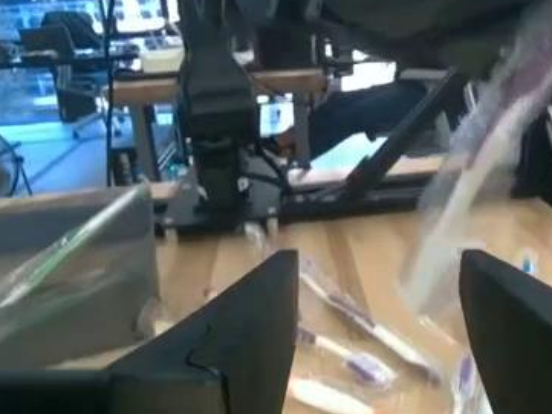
(1) how far till the fingertips are even with the purple-handled brush located at (372, 371)
Tell me briefly.
Solution: 157 mm ahead.
